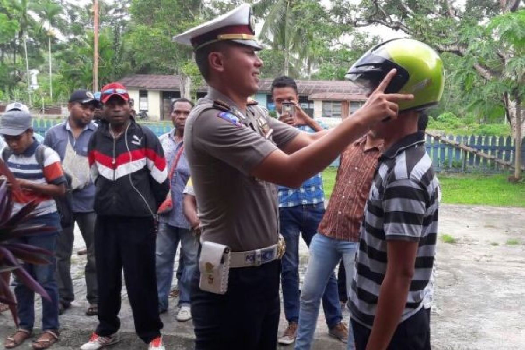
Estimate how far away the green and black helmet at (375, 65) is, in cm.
189.1
